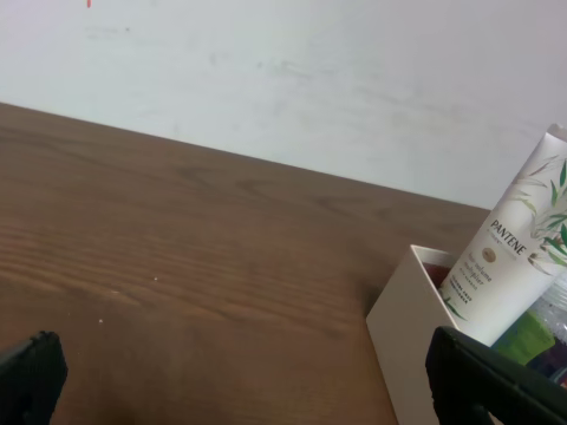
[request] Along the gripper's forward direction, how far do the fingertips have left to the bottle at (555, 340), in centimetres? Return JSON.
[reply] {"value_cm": 12.1}
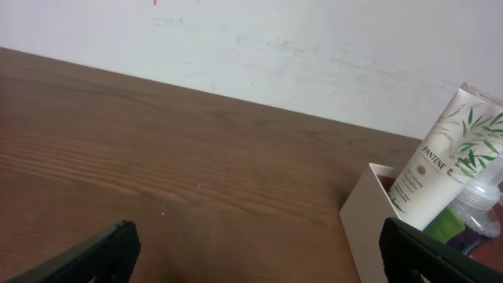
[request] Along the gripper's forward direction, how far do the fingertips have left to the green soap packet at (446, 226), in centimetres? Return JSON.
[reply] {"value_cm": 13.0}
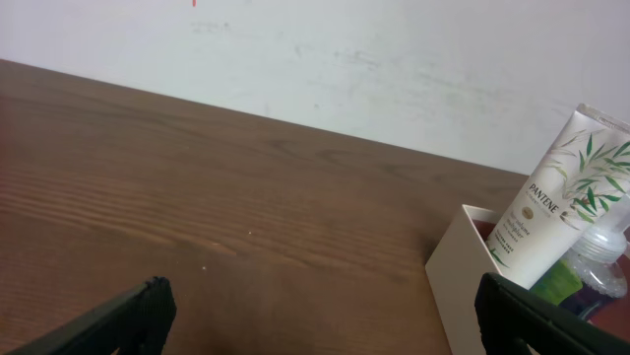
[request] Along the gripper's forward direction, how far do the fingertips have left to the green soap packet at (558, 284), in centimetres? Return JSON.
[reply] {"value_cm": 13.0}
